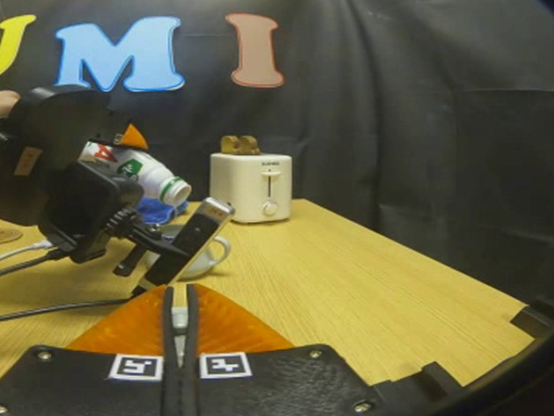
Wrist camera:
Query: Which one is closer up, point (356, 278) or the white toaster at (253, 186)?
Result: point (356, 278)
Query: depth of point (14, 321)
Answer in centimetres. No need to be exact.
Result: 15 cm
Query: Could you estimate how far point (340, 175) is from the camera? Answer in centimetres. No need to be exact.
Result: 84 cm
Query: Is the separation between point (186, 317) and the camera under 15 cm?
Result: yep
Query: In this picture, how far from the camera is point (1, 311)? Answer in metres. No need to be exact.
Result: 0.15 m
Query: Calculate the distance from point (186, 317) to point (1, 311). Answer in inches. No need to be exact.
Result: 9 in
